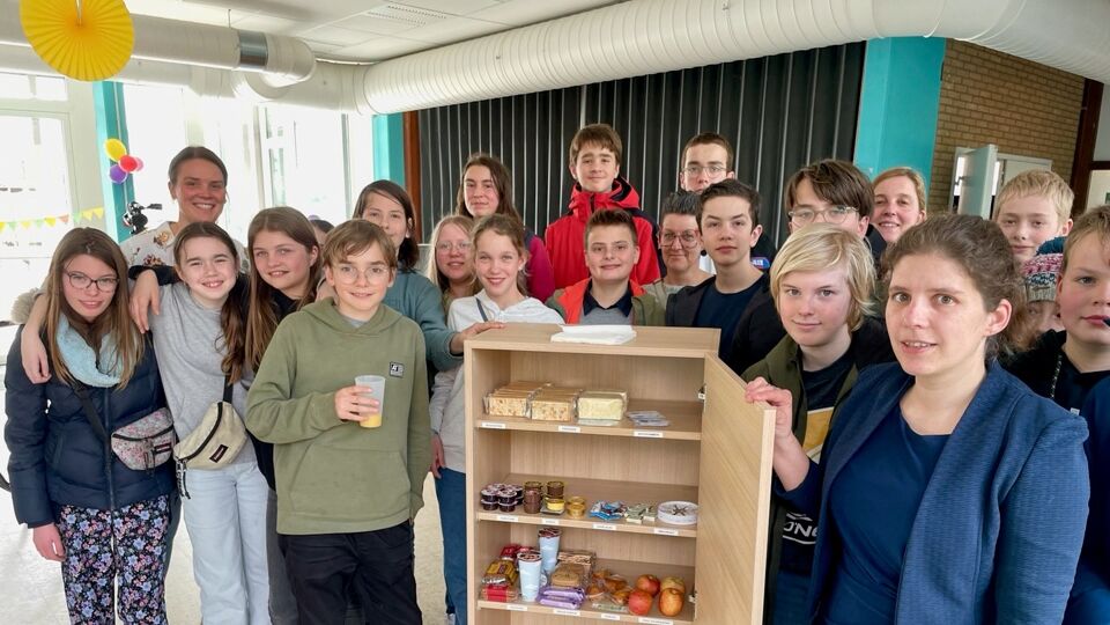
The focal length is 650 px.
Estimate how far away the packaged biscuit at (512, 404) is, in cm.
193.1
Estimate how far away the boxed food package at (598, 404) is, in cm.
188.6
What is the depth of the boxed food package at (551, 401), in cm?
191.5
